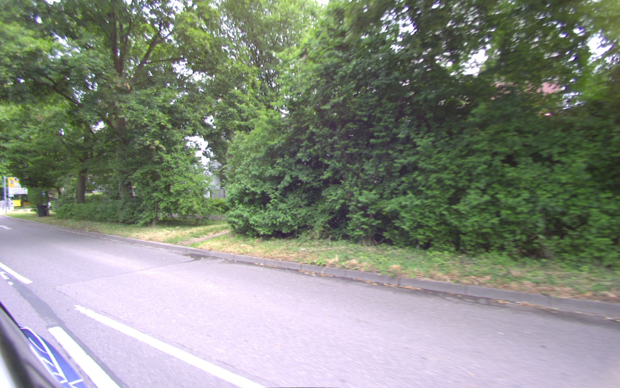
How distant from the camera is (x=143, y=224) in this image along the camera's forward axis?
43.3ft

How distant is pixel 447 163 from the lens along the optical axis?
578cm

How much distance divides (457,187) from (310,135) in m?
3.40

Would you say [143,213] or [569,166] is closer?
[569,166]

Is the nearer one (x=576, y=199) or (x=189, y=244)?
(x=576, y=199)

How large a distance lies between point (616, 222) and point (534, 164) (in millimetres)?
1306

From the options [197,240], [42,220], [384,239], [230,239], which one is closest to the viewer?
[384,239]

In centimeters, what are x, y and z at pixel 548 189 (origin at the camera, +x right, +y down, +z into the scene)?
(383, -5, 507)

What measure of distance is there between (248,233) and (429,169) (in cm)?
528

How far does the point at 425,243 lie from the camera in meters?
6.70

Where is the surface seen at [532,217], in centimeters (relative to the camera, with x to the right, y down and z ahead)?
(375, 40, 533)

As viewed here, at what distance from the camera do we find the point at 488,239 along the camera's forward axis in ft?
19.2

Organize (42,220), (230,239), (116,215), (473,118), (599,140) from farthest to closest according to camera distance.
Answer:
(42,220)
(116,215)
(230,239)
(473,118)
(599,140)

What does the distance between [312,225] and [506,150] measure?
4657mm

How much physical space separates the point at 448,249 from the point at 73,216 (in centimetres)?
2119

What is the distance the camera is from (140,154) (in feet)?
41.5

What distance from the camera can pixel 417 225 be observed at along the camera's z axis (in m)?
6.32

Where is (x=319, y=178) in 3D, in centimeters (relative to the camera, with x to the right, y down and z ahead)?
(36, -35, 833)

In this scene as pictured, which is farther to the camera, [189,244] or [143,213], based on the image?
[143,213]

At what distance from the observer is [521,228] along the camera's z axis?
5.52 m

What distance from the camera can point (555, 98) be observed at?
19.4 feet

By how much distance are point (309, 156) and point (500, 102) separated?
4.13 m

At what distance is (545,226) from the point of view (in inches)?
214
